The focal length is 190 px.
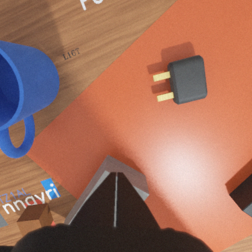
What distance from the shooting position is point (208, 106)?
22.3 centimetres

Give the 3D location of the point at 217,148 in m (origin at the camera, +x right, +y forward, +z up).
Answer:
(0.113, 0.239, -0.028)

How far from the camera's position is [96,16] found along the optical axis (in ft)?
0.631

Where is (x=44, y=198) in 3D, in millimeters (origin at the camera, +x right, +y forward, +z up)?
(-115, 259, -102)

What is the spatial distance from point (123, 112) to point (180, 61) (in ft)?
0.267

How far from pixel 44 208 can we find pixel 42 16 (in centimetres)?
23.5

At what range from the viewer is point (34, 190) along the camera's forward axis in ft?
0.834

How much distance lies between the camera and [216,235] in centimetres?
28.2

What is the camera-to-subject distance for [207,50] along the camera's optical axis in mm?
204

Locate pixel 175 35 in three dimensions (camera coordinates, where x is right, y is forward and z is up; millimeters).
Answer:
(51, 199, 94)

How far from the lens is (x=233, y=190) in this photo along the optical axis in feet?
0.848

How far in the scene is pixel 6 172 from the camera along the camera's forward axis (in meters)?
0.245

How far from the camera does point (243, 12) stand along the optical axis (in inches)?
7.65

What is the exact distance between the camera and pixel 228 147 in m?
0.239
